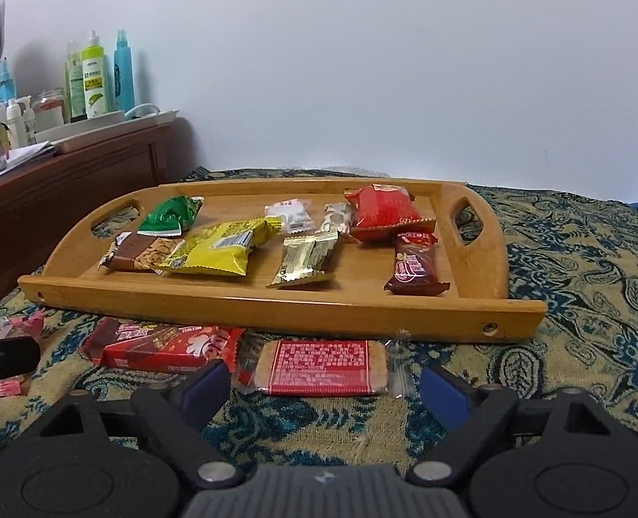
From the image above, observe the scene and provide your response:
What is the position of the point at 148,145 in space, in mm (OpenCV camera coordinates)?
(-298, -202, 577)

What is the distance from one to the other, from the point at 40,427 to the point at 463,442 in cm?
9.3

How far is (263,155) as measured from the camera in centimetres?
67.1

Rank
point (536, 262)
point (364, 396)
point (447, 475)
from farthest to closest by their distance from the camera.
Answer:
point (536, 262) → point (364, 396) → point (447, 475)

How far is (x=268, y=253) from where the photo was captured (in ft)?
0.92

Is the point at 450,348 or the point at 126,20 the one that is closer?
the point at 450,348

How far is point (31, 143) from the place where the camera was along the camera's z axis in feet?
1.58

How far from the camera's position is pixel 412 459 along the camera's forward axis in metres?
0.13

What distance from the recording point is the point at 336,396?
0.535 feet

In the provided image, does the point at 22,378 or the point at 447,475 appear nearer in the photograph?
the point at 447,475

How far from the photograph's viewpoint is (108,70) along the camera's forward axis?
0.60 m

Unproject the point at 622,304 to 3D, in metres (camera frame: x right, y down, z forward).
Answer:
(0.228, 0.031, 0.206)

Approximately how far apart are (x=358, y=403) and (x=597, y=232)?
369 mm

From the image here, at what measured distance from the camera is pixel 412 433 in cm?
14.2

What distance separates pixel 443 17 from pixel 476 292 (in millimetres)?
519

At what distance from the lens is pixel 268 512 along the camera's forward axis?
4.5 centimetres

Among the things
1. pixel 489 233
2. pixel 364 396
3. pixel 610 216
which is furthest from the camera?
pixel 610 216

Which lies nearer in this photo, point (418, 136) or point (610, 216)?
point (610, 216)

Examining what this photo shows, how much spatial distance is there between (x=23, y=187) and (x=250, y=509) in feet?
1.52

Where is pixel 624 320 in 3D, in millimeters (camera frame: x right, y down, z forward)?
(214, 40, 190)

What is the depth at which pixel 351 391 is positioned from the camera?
0.16 m

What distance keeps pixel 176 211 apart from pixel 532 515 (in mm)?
339

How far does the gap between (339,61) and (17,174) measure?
518mm
